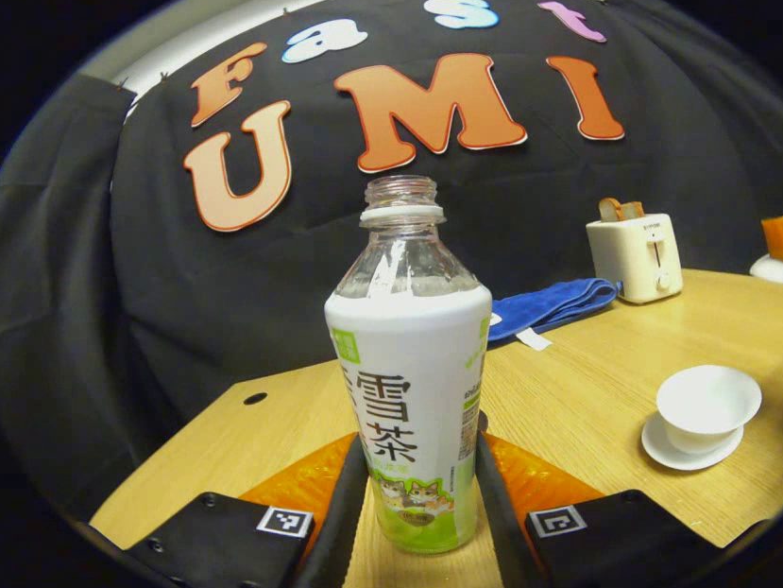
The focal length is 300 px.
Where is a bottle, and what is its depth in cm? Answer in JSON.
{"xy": [408, 302], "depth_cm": 8.0}
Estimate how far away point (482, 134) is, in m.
0.486
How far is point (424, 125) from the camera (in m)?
0.479
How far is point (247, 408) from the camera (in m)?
0.430
